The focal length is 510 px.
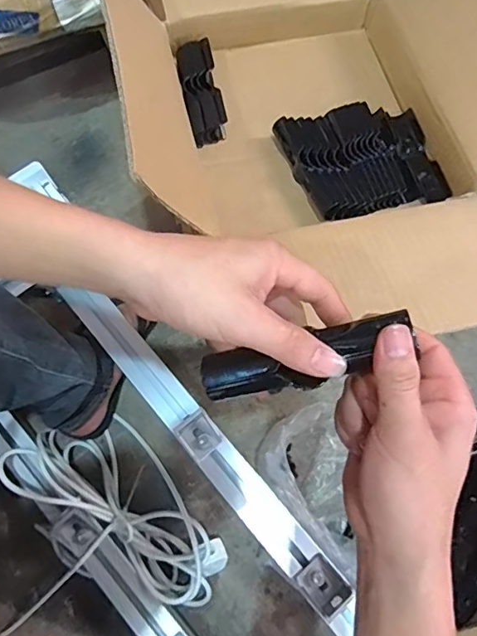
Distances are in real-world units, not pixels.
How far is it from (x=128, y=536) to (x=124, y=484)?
7.6 centimetres

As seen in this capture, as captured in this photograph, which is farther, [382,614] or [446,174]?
[446,174]

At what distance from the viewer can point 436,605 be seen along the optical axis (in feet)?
0.887

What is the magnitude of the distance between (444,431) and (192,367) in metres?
0.466

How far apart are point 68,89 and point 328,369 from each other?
789mm

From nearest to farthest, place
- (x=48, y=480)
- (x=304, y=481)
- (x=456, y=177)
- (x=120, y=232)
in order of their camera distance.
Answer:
1. (x=120, y=232)
2. (x=456, y=177)
3. (x=48, y=480)
4. (x=304, y=481)

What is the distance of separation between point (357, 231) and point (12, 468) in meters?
0.476

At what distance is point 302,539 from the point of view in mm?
538

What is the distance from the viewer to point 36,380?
0.491 metres

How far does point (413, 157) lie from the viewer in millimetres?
595

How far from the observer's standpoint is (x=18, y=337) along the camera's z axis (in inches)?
18.32

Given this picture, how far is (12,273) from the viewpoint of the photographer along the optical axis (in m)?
0.268

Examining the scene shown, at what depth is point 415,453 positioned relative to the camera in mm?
269

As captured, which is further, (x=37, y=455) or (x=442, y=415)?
(x=37, y=455)

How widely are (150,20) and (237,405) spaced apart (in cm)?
49.5

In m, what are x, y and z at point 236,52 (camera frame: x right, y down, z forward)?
(-0.004, -0.345, 0.643)

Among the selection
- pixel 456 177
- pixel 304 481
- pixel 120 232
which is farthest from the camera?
pixel 304 481

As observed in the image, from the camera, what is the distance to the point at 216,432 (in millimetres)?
542

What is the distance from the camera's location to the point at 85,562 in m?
0.620

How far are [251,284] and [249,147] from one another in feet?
1.209

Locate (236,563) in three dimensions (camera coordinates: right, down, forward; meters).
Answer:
(-0.003, 0.300, 0.647)

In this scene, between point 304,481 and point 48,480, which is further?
point 304,481

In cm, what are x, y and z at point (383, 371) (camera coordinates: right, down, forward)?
(7.8, 2.8, 28.1)
